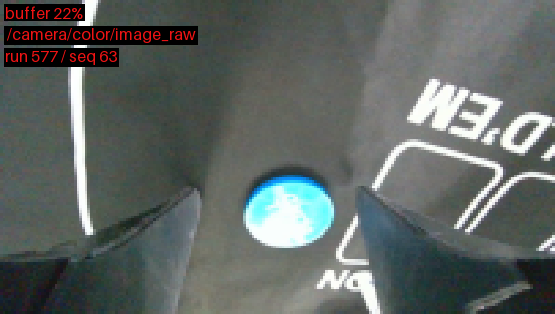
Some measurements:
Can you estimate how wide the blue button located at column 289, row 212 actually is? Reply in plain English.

Probably around 0.050 m.

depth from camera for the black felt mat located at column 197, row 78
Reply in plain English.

Roughly 0.120 m from the viewpoint.

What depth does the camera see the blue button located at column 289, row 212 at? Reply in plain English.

That's 0.155 m.

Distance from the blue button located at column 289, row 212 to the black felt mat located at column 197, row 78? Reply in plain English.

It comes to 0.084 m.

